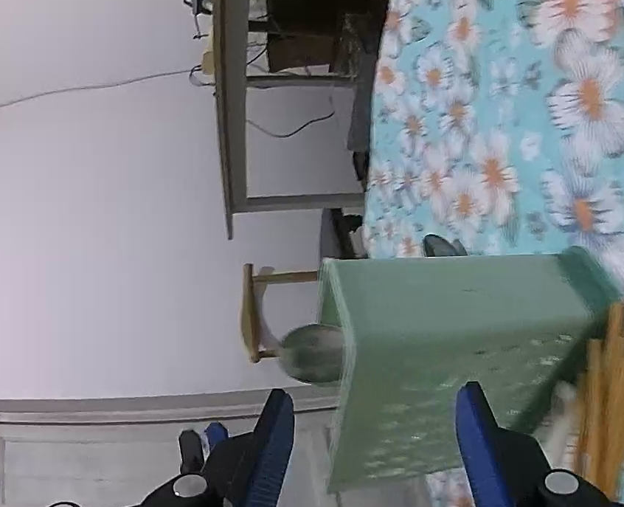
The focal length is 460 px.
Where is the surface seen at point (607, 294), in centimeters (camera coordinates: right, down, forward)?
(14.6, 1.8, 19.0)

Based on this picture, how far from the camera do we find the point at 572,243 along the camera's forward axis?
0.22 meters

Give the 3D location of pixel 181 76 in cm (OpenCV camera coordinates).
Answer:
(-71.8, -95.2, 225.1)

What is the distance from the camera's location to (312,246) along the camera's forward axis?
1762mm

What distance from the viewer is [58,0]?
5.471 ft

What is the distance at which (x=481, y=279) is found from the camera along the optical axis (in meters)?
0.20

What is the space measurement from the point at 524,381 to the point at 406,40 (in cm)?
33.0

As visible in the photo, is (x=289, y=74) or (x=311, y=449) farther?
(x=311, y=449)

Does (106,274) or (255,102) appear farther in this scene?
(255,102)

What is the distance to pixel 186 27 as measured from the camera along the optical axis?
1.98 meters

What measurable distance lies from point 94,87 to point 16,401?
5.438 ft

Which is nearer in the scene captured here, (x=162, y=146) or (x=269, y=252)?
(x=269, y=252)

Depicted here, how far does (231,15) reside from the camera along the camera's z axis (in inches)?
26.43

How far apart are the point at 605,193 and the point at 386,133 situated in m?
0.32

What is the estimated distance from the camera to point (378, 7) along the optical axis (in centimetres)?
111.4

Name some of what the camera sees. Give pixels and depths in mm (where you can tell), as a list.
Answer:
- green perforated utensil holder (443, 347): 177 mm
- metal spoon (312, 356)
- door (82, 466): 1519 mm

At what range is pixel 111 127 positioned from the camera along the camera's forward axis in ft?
6.73

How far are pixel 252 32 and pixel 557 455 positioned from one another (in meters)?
1.61
